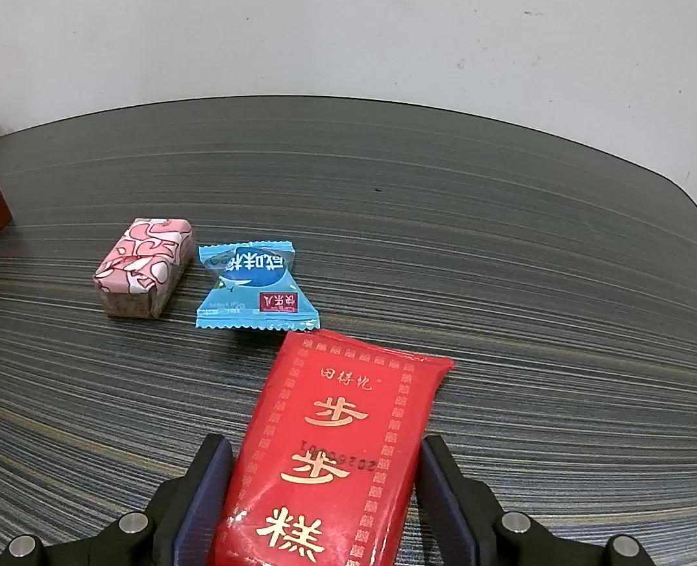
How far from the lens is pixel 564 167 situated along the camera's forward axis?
30.8 cm

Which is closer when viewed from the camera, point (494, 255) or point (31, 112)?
point (494, 255)

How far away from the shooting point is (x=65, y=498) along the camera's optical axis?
0.097 m

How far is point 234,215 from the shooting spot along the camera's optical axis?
0.218 m

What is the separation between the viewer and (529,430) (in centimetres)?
12.8

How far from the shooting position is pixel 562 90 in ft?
1.125

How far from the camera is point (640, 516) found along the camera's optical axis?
10.0 cm

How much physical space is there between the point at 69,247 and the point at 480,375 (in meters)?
0.232

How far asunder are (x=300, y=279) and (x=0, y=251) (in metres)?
0.222

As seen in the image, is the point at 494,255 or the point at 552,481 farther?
the point at 494,255

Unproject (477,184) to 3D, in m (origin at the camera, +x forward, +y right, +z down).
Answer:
(0.260, 0.088, -0.069)

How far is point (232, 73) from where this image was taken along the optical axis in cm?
38.3

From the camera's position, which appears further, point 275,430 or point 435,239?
point 435,239

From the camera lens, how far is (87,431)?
117 mm

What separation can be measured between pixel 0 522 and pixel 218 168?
0.245 m

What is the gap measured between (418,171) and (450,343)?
14.9 cm

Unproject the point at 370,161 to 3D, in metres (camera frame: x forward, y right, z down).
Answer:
(0.273, 0.016, -0.086)

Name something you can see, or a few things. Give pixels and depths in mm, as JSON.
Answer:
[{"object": "blue candy", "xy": [254, 285], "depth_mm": 146}, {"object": "red cake packet", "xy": [325, 487], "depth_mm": 96}, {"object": "pink wrapped sweet", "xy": [143, 272], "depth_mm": 146}]
